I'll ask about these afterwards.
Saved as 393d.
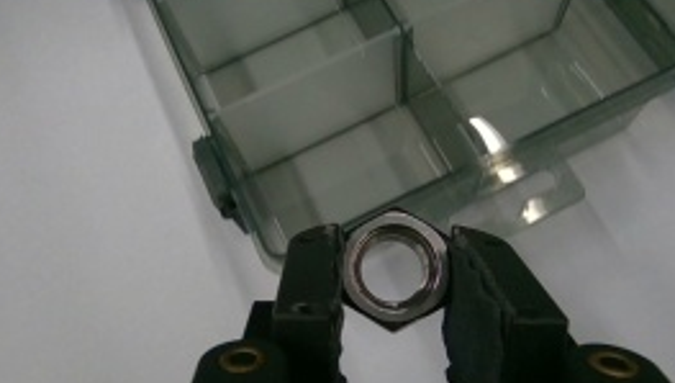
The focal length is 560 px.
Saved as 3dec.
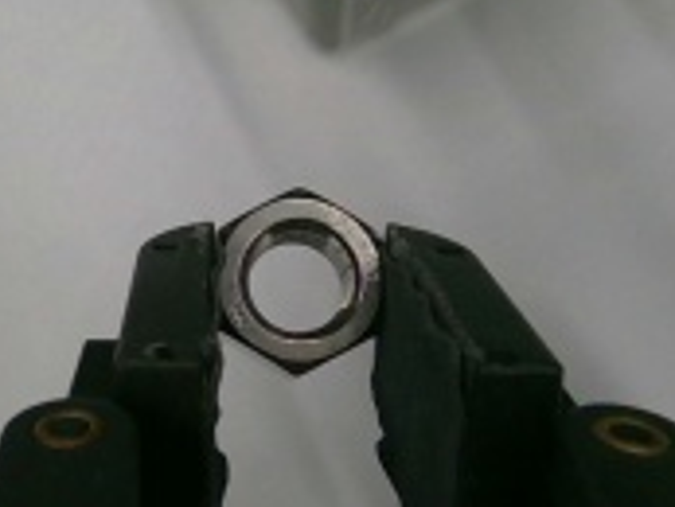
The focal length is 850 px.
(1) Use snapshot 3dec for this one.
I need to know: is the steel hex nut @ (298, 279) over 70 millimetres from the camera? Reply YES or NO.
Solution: YES
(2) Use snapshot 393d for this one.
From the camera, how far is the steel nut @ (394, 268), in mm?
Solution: Its depth is about 186 millimetres.
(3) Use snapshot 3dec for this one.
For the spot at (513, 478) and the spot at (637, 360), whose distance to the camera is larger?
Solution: The spot at (637, 360), it's more distant.
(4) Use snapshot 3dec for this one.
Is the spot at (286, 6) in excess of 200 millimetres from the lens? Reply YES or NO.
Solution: NO
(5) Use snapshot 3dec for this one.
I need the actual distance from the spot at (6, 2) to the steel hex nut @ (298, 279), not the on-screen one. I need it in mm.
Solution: The distance is about 84 millimetres.
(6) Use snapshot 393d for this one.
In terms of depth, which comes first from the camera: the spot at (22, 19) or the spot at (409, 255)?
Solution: The spot at (409, 255) is in front.
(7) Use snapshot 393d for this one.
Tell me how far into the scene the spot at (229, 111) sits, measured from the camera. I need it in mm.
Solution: 165 millimetres from the camera.
